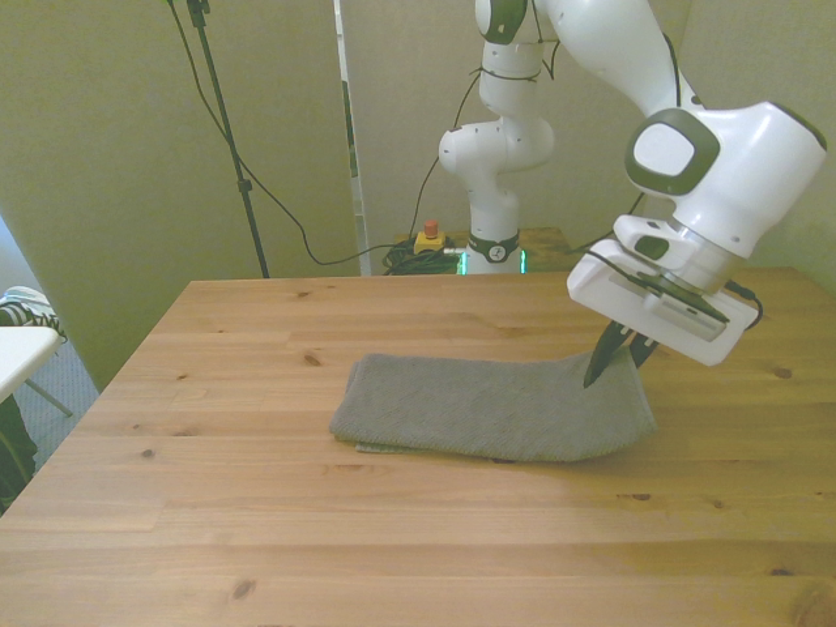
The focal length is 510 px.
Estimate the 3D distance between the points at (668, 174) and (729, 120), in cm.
7.2
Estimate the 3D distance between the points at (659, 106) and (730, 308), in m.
0.29
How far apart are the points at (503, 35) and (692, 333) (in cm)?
52.0
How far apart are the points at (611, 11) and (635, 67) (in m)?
0.08
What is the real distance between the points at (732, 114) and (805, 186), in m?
0.10
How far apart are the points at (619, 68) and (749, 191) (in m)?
0.27
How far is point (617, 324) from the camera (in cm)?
59.3
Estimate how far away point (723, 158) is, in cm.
50.2
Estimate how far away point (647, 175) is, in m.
0.55
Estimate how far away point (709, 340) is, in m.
0.58
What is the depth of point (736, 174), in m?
0.49
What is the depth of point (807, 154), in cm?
46.4
